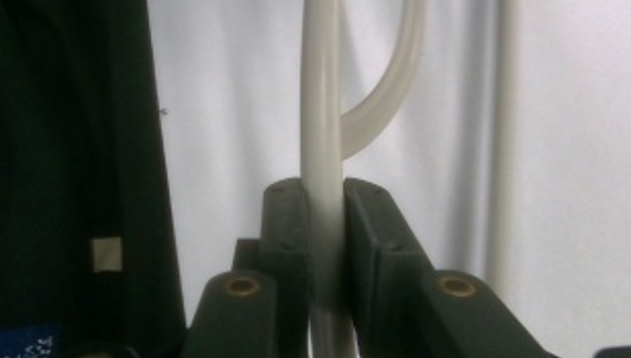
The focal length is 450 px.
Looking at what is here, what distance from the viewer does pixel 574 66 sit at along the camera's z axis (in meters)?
0.195

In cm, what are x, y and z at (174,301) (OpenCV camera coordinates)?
(-5.6, 4.8, 17.1)

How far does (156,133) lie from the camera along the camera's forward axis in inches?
7.35

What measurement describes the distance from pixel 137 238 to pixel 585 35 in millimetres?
208

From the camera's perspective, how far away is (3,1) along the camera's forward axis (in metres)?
0.257

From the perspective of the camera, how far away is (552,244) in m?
0.178

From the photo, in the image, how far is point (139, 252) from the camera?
7.05 inches

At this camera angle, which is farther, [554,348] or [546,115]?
[546,115]

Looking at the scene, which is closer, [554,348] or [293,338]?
[293,338]

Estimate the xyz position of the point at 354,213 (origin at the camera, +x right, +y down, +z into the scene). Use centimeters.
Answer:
(0.8, 0.7, 9.1)

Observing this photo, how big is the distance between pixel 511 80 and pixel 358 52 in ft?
0.214

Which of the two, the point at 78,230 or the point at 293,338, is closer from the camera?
the point at 293,338

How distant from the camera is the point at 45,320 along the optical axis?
0.674ft

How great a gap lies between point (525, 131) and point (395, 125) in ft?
0.173

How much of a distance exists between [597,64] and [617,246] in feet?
0.248

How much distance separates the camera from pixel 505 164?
18.5cm

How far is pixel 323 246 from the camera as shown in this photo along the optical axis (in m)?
0.092
